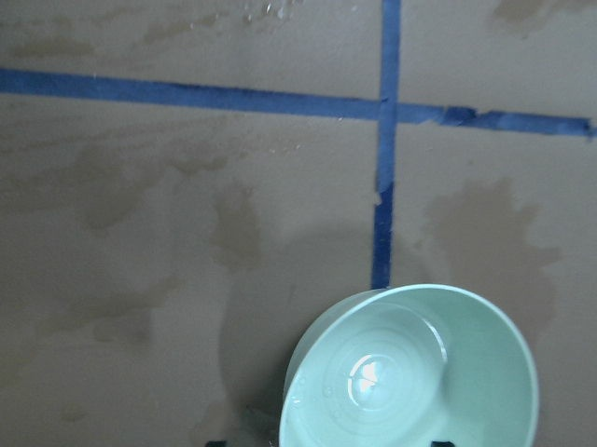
The distance from the camera to the point at [106, 385] is 19.4 cm.
Of the point at [310, 62] and the point at [525, 322], nearest the camera position is the point at [310, 62].
Looking through the camera, the point at [13, 400] is about 18.5 cm away.
The point at [13, 400] and the point at [525, 322] sit about 25.8 cm from each other.
